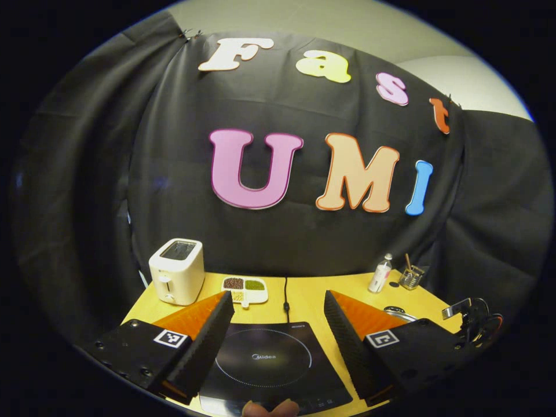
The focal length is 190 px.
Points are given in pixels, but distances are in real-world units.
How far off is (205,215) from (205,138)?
30.4 centimetres

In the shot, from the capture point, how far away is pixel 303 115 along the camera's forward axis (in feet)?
1.841

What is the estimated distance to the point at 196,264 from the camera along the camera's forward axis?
1.577 ft

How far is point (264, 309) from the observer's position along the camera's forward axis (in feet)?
1.528

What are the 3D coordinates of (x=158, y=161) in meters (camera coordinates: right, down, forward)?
(-0.424, -0.190, 0.542)

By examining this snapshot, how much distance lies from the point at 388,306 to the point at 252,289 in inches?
19.15

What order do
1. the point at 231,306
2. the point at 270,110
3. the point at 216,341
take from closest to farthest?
the point at 216,341 < the point at 231,306 < the point at 270,110

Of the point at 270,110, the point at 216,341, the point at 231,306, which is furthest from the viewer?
the point at 270,110

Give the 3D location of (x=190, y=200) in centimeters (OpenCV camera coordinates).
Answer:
(-30.1, -3.4, 58.9)

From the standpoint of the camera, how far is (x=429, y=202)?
27.65 inches

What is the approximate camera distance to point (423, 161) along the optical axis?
641mm

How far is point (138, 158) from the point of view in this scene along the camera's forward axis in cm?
52.3

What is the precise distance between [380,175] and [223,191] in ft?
1.908

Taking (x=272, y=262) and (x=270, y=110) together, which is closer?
(x=270, y=110)

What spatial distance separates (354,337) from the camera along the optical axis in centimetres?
7.1

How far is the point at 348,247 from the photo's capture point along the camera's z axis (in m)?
0.691

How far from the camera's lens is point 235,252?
2.120 ft

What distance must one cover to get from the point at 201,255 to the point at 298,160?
1.563 ft

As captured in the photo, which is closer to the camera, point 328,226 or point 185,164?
point 185,164

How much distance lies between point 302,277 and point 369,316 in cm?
63.1

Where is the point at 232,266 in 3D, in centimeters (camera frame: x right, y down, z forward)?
(-17.3, 25.1, 65.8)

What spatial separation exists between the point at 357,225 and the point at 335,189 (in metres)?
0.193

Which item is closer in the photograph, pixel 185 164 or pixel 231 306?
pixel 231 306
